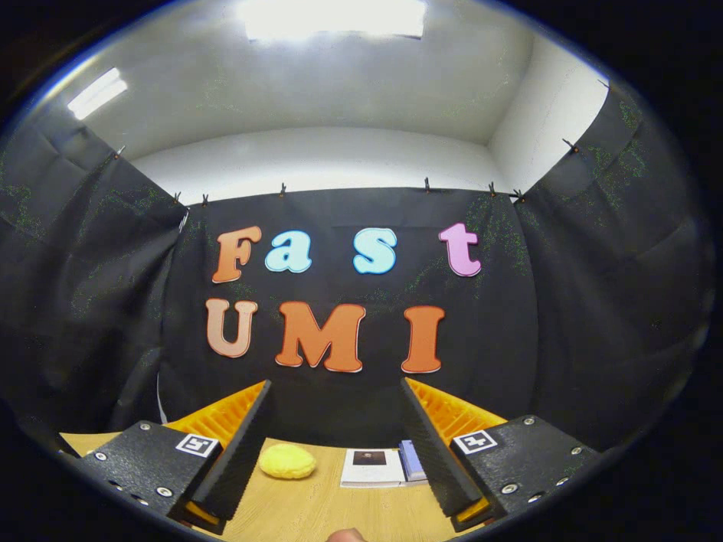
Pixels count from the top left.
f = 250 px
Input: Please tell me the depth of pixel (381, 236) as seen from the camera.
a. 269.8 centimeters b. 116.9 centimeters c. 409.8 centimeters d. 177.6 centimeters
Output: b
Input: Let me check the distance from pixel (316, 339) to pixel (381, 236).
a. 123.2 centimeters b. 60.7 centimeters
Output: b
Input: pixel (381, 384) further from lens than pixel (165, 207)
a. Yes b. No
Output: b
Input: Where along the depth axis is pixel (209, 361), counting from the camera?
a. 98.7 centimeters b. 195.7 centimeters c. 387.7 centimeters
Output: a
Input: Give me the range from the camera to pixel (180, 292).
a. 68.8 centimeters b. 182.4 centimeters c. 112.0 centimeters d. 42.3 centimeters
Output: c
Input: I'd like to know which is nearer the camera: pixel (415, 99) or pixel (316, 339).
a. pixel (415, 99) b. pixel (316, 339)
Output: b
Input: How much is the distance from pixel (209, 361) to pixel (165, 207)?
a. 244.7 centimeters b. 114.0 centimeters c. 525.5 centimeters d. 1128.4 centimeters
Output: b
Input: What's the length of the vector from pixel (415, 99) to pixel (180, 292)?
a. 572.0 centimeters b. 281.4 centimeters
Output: b
